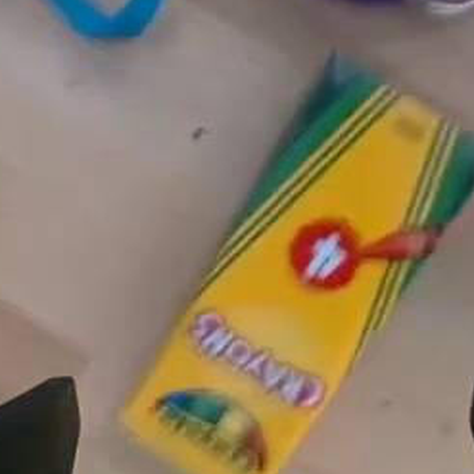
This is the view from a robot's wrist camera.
Length of the yellow crayon box located at (377, 167)? Roughly is fine. Answer: 97 millimetres or so.
Measure the width of the yellow crayon box located at (377, 167) from the image. Roughly is fine. Answer: roughly 37 millimetres
